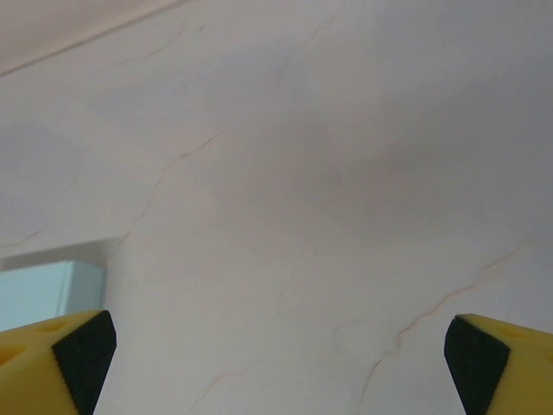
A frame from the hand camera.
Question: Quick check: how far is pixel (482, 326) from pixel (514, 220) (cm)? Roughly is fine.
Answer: 19 centimetres.

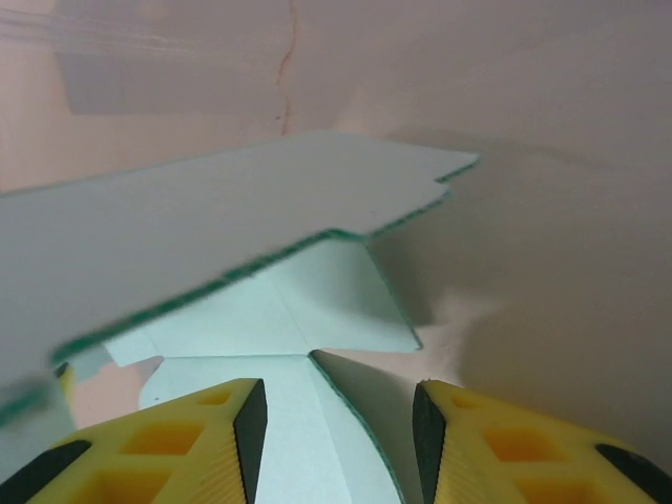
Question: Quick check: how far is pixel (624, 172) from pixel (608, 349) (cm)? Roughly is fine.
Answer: 3 centimetres.

